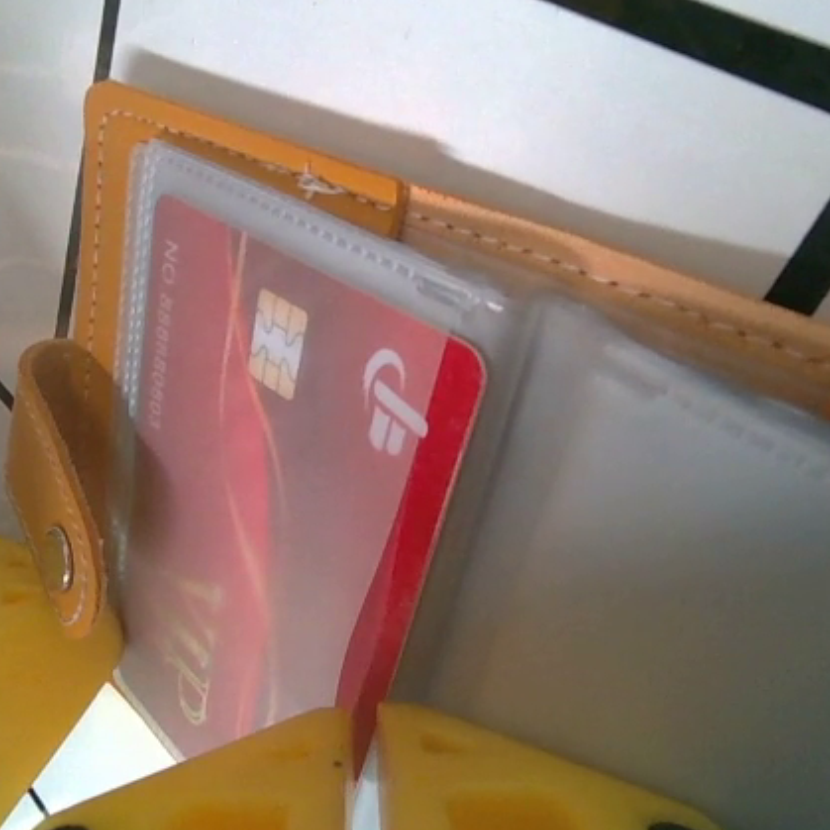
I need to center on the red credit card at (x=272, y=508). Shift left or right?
left
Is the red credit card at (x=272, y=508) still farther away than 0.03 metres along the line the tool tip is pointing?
no
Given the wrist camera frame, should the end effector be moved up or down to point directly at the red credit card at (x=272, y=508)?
up
